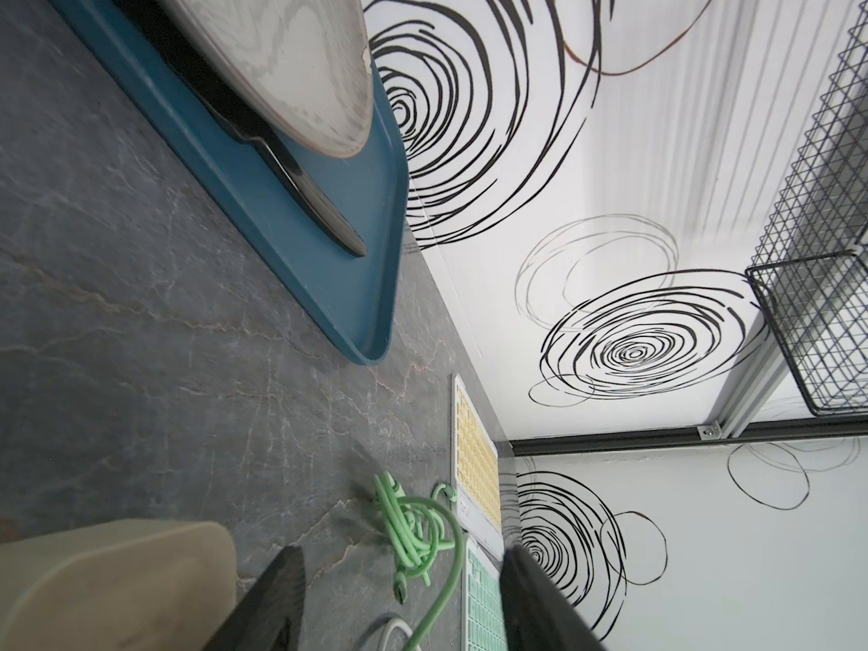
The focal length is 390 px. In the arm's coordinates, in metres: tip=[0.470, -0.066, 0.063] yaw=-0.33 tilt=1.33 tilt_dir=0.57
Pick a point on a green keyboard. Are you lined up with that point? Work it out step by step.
Green keyboard: at (483, 621)
Going straight down, the gripper lands at: (205, 549)
Error right in the image ≈ 0.362 m
Error up in the image ≈ -0.088 m
Image right, in the arm's axes = (cos(yaw), sin(yaw)) = (cos(-0.33), sin(-0.33)) = (0.946, -0.324)
Image up, in the arm's axes = (-sin(yaw), cos(yaw)) = (0.324, 0.946)
Move = error right × image right + error up × image up = 0.362 × (0.946, -0.324) + (-0.088) × (0.324, 0.946) = (0.314, -0.201) m
Goal = tip + move = (0.470, -0.066) + (0.314, -0.201) = (0.784, -0.267) m
Distance to move = √(0.314² + (-0.201)²) = 0.373 m
Lined up (within 0.02 m)? 0.373 ≥ 0.02, so no
